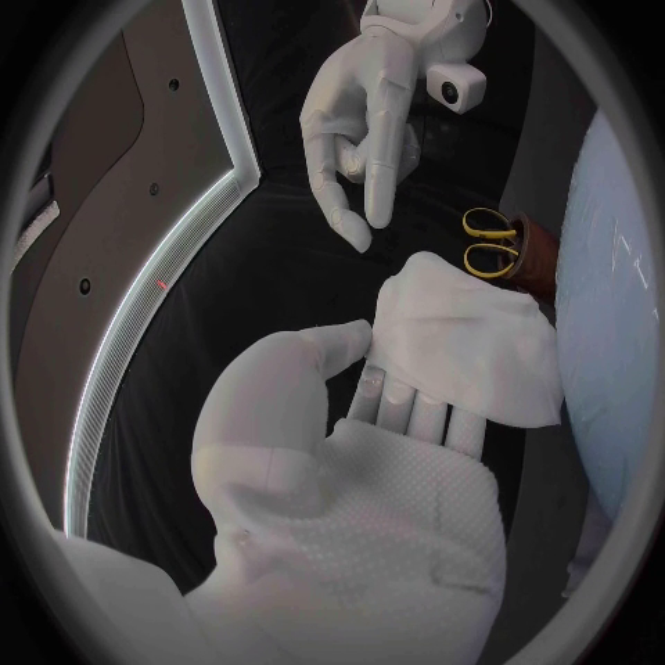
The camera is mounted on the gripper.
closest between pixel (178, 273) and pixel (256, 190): pixel (178, 273)
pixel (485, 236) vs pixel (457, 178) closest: pixel (485, 236)
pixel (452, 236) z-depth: 28 inches
